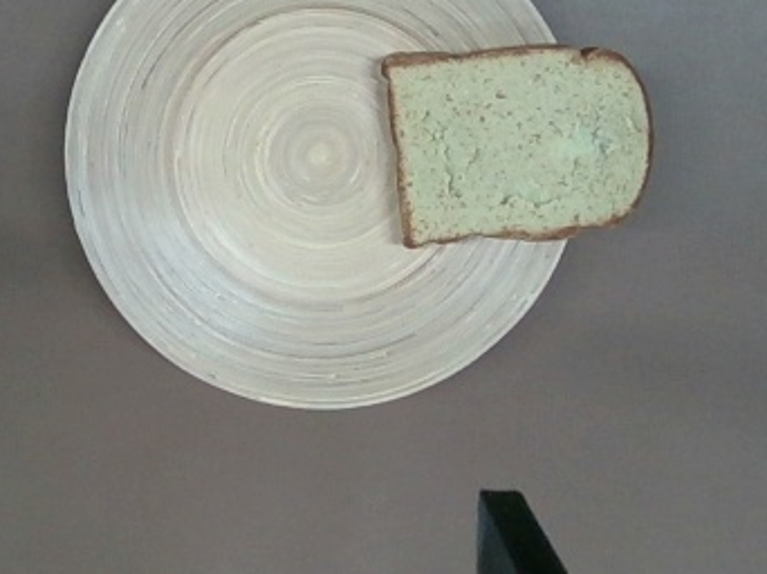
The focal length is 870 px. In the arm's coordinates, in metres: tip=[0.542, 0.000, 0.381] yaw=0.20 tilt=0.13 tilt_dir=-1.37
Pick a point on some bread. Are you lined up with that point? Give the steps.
Bread: at (525, 144)
Where the gripper would land: (262, 151)
Error right in the image ~ 0.148 m
Error up in the image ~ 0.009 m
Image right, in the arm's axes = (cos(yaw), sin(yaw)) = (cos(0.20), sin(0.20)) = (0.980, 0.199)
Image up, in the arm's axes = (-sin(yaw), cos(yaw)) = (-0.199, 0.980)
Move = error right * image right + error up * image up = 0.148 * (0.980, 0.199) + 0.009 * (-0.199, 0.980) = (0.143, 0.038) m
Goal = tip + move = (0.542, 0.000) + (0.143, 0.038) = (0.685, 0.038) m
Length of the move = sqrt(0.143**2 + 0.038**2) = 0.148 m
Lined up (within 0.02 m)? 0.148 >= 0.02, so no
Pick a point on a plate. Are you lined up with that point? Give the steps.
Plate: at (225, 133)
Where the gripper would land: (262, 151)
Error right in the image ~ -0.022 m
Error up in the image ~ 0.012 m
Image right, in the arm's axes = (cos(yaw), sin(yaw)) = (cos(0.20), sin(0.20)) = (0.980, 0.199)
Image up, in the arm's axes = (-sin(yaw), cos(yaw)) = (-0.199, 0.980)
Move = error right * image right + error up * image up = -0.022 * (0.980, 0.199) + 0.012 * (-0.199, 0.980) = (-0.024, 0.007) m
Goal = tip + move = (0.542, 0.000) + (-0.024, 0.007) = (0.518, 0.007) m
Length of the move = sqrt((-0.024)**2 + 0.007**2) = 0.025 m
Lined up (within 0.02 m)? 0.025 >= 0.02, so no
